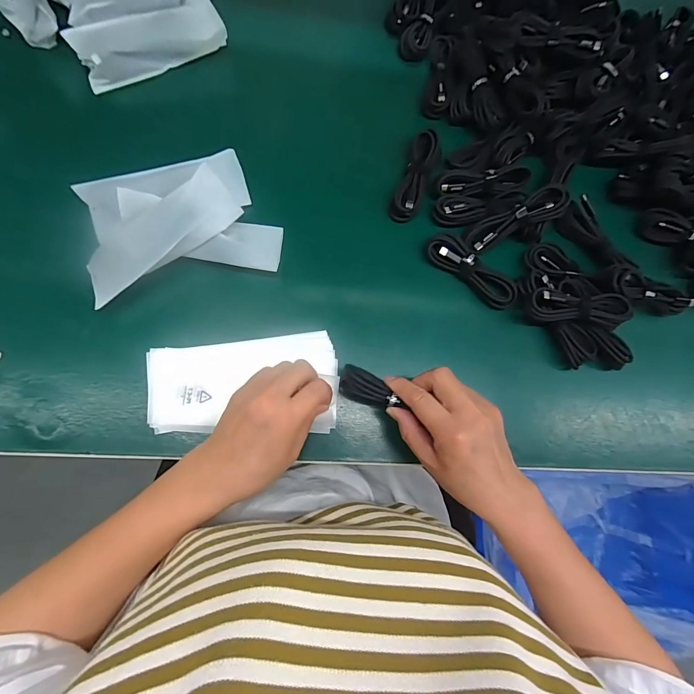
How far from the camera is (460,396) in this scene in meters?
0.292

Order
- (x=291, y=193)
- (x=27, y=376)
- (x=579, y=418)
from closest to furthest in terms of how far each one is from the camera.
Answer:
(x=27, y=376) → (x=579, y=418) → (x=291, y=193)

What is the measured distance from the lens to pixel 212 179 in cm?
33.2

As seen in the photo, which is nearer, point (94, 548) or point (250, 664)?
point (250, 664)

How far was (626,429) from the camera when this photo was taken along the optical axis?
39.0 centimetres

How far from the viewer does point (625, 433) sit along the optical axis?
390mm

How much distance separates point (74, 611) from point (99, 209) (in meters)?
0.331

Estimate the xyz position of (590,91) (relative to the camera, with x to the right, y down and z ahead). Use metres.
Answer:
(0.274, -0.287, 0.408)

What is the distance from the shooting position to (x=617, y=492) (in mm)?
1168

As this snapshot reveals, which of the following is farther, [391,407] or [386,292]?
[386,292]

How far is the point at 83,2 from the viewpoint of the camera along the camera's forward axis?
0.372 m

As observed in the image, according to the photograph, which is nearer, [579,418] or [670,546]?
[579,418]

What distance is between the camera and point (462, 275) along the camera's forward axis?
1.272 feet

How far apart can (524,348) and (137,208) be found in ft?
1.369

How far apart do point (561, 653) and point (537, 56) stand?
56.6 cm

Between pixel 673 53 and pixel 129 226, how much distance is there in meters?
0.673

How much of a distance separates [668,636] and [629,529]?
30.1 cm

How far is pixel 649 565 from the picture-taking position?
1.129 m

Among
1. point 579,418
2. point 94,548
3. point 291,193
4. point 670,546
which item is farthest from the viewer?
point 670,546

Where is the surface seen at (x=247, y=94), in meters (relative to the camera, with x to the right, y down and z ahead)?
(-0.133, -0.336, 0.483)

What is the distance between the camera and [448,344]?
392 mm

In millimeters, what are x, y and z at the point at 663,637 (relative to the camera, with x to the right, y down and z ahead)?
(800, 733, 918)

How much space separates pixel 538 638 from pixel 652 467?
296 mm
